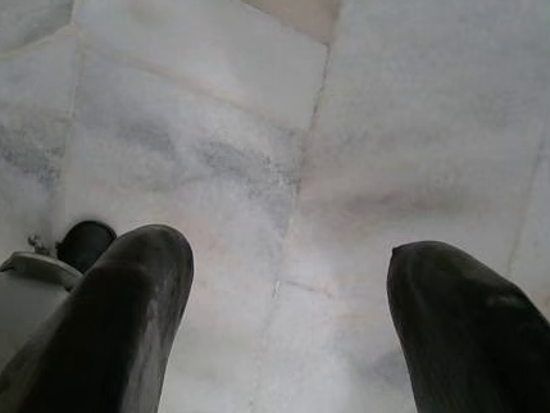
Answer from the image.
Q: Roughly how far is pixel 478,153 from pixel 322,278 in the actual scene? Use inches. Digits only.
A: 10.6
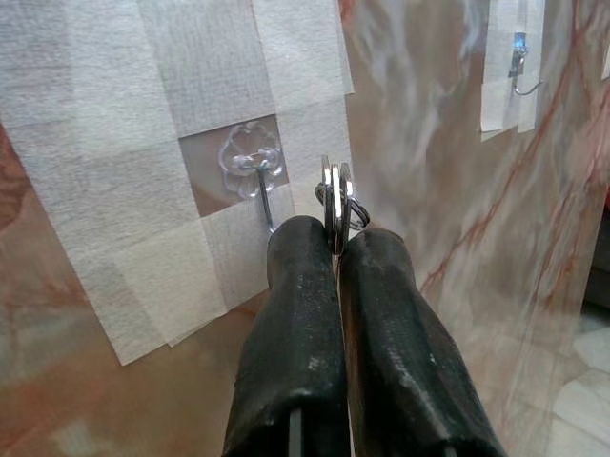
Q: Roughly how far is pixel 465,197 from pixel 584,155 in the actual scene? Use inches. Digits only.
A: 10.5
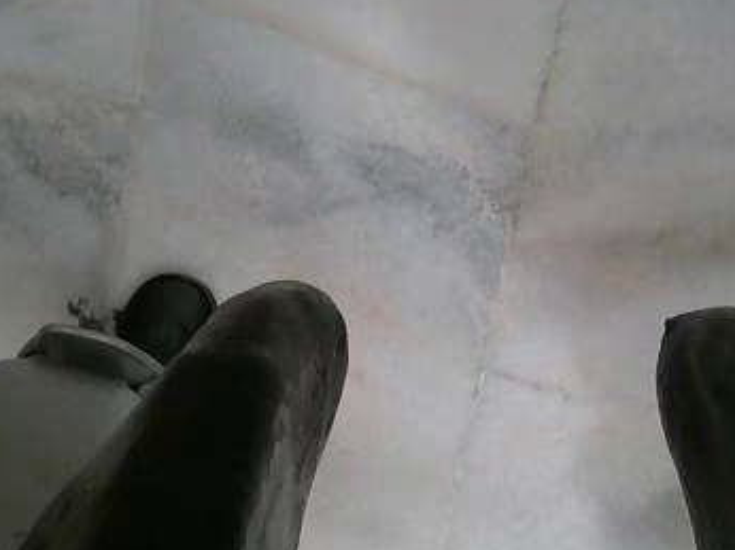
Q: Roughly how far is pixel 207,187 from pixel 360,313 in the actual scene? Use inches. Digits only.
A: 5.6
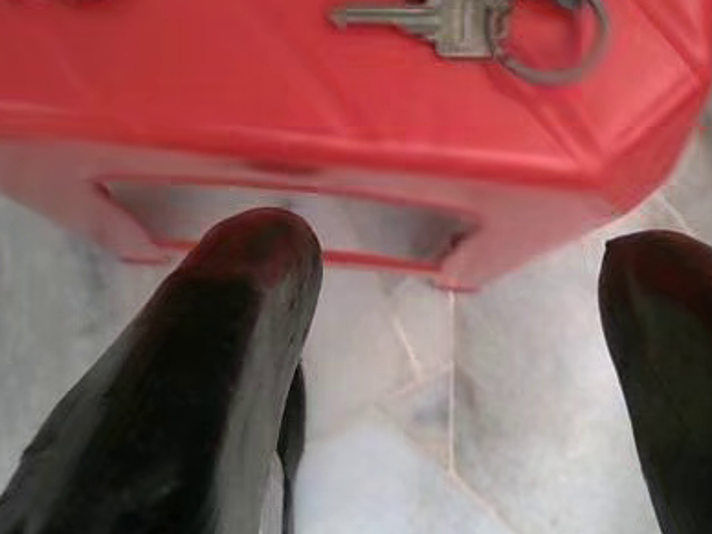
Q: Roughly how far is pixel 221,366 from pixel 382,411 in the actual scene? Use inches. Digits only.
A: 23.1
